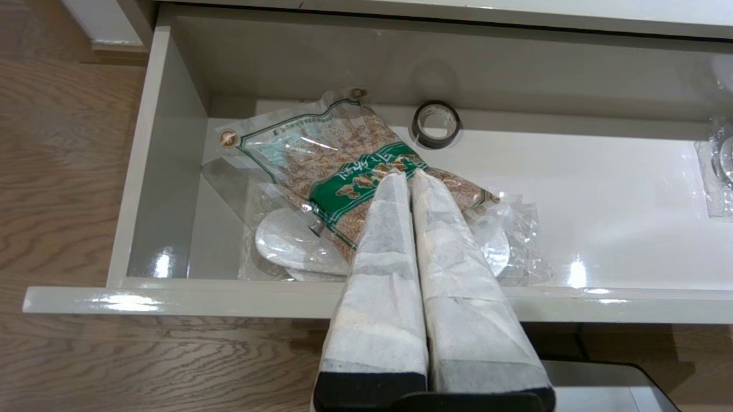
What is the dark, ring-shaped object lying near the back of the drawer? Tape
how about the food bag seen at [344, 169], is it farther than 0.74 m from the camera No.
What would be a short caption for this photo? Gripper reaching into an open drawer
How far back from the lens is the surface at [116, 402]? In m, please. 0.835
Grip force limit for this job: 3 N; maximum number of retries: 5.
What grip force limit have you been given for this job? 3 N
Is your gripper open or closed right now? The gripper is closed or very nearly closed, with its fingers almost touching.
